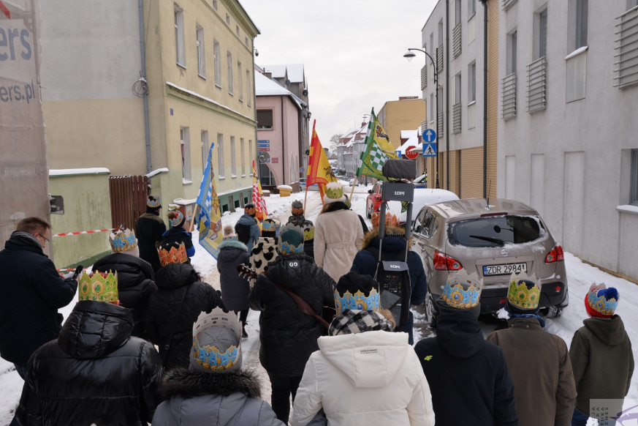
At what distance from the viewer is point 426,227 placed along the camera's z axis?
8.00m

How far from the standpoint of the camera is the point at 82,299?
9.59 ft

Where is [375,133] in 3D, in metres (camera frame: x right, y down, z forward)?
(0.94, -1.32, 9.08)

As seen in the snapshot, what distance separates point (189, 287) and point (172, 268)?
0.62 ft

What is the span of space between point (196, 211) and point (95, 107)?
735cm

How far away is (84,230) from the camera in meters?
11.8

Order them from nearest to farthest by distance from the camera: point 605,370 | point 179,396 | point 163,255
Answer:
point 179,396
point 605,370
point 163,255

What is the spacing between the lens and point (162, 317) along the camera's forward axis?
3.96 m

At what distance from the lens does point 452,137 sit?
26620 millimetres

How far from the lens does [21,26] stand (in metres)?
7.73

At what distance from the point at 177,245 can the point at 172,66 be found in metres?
11.6

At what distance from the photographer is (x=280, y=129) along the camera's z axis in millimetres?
44914

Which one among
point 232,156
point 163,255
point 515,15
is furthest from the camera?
point 232,156

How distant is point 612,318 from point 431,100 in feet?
99.2

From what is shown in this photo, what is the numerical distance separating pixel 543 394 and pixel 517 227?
13.3 ft

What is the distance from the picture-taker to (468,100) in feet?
75.7

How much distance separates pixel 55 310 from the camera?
4360 mm

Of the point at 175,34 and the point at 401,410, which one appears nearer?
the point at 401,410

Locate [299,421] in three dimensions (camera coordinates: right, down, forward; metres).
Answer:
(-0.09, 0.97, 2.53)

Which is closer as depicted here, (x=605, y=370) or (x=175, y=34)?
(x=605, y=370)

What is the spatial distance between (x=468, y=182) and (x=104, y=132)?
15.0 m

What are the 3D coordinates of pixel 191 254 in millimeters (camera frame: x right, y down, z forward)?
(-1772, 574, 7572)

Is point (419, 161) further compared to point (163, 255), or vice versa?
point (419, 161)
